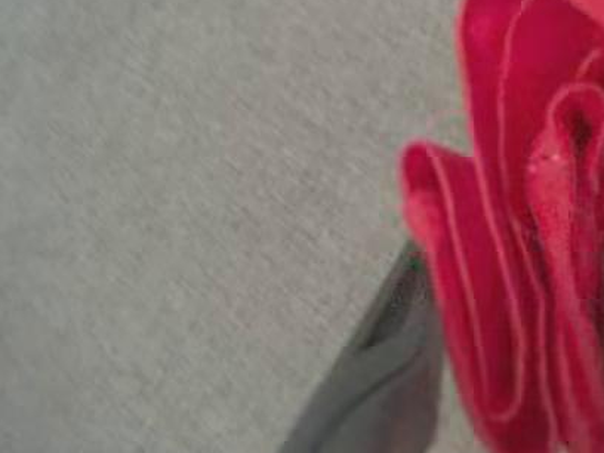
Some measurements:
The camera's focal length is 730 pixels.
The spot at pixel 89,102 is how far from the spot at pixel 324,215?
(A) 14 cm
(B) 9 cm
(B)
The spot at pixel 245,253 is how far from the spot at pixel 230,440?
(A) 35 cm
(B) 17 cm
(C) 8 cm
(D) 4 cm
(D)
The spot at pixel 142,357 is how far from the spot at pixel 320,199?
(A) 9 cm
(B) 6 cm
(B)
